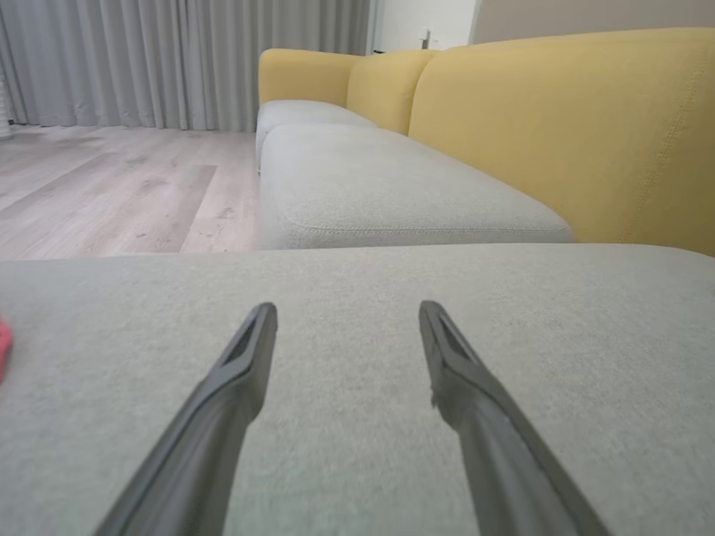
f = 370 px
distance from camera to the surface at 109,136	8.8 feet
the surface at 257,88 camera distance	10.6 feet
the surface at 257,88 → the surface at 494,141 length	9.4 feet
